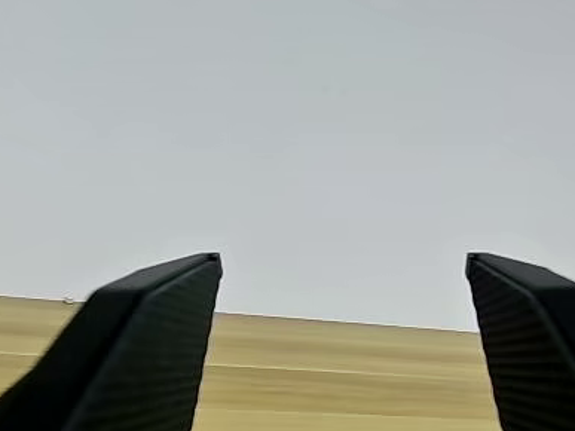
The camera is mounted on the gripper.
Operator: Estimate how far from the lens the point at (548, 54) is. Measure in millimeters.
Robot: 572 mm
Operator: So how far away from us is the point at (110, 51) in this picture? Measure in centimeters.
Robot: 61.6 cm
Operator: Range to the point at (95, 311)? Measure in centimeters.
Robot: 7.1 cm
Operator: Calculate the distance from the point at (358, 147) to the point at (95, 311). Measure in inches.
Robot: 22.4 in
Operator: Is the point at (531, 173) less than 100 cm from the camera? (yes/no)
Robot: yes
